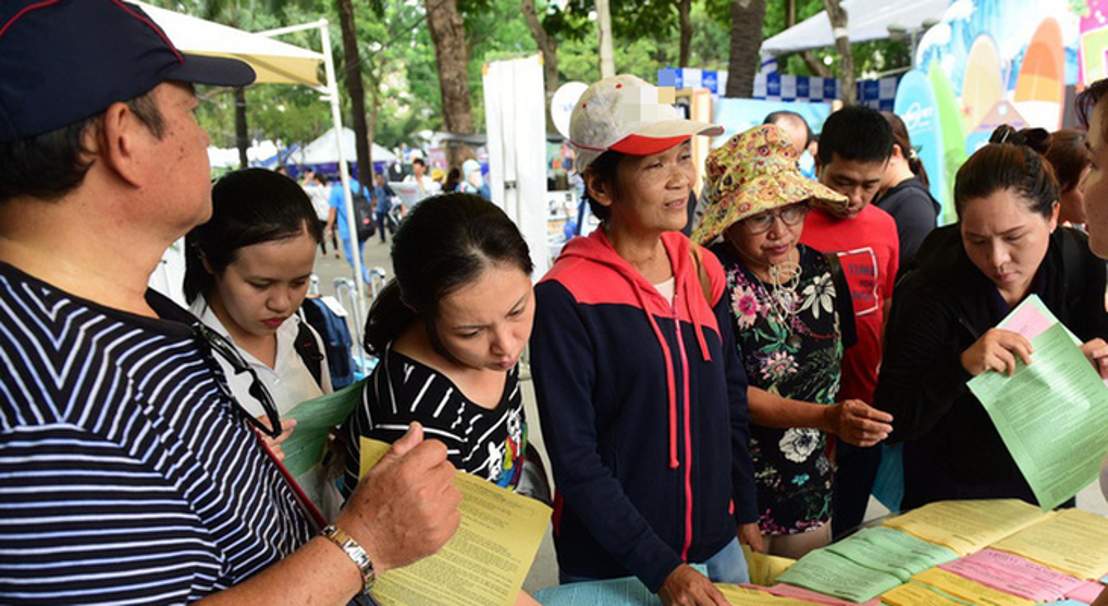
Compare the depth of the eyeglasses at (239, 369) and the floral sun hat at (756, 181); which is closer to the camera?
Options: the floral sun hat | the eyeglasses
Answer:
the eyeglasses
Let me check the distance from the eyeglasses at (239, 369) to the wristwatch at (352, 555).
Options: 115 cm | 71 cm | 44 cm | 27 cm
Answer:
27 cm
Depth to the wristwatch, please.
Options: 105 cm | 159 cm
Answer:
105 cm
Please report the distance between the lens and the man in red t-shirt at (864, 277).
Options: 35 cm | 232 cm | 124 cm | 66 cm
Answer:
232 cm
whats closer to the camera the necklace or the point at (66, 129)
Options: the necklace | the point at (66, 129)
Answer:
the point at (66, 129)
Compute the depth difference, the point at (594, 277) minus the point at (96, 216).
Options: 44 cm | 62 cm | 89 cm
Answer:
62 cm
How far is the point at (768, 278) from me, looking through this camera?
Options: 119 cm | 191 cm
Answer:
191 cm
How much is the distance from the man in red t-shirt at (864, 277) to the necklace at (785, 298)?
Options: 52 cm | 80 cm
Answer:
52 cm
